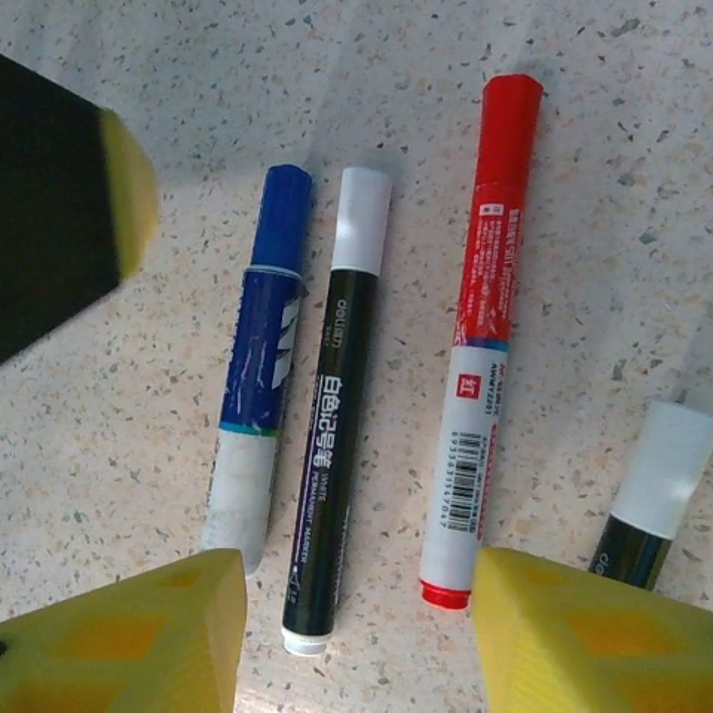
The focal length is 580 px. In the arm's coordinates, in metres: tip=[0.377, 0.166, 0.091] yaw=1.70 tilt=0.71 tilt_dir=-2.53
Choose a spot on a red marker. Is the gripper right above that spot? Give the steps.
Red marker: at (511, 97)
Going straight down, the gripper lands at: (449, 528)
Gap right in the image ≈ 0.023 m
Gap up in the image ≈ 0.115 m
Image right, in the arm's axes = (cos(yaw), sin(yaw)) = (cos(1.70), sin(1.70)) = (-0.129, 0.992)
Image up, in the arm's axes = (-sin(yaw), cos(yaw)) = (-0.992, -0.129)
Move = gap right · image right + gap up · image up = 0.023 · (-0.129, 0.992) + 0.115 · (-0.992, -0.129) = (-0.117, 0.008) m
Target = tip + move = (0.377, 0.166) + (-0.117, 0.008) = (0.260, 0.174) m
Distance to move = √((-0.117)² + 0.008²) = 0.117 m
Lined up (within 0.02 m)? 0.117 ≥ 0.02, so no
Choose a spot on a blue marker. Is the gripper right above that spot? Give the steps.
Blue marker: at (253, 401)
Going straight down, the gripper lands at: (449, 528)
Gap right in the image ≈ -0.058 m
Gap up in the image ≈ 0.036 m
Image right, in the arm's axes = (cos(yaw), sin(yaw)) = (cos(1.70), sin(1.70)) = (-0.129, 0.992)
Image up, in the arm's axes = (-sin(yaw), cos(yaw)) = (-0.992, -0.129)
Move = gap right · image right + gap up · image up = -0.058 · (-0.129, 0.992) + 0.036 · (-0.992, -0.129) = (-0.028, -0.062) m
Target = tip + move = (0.377, 0.166) + (-0.028, -0.062) = (0.349, 0.104) m
Distance to move = √((-0.028)² + (-0.062)²) = 0.068 m
Lined up (within 0.02 m)? 0.068 ≥ 0.02, so no
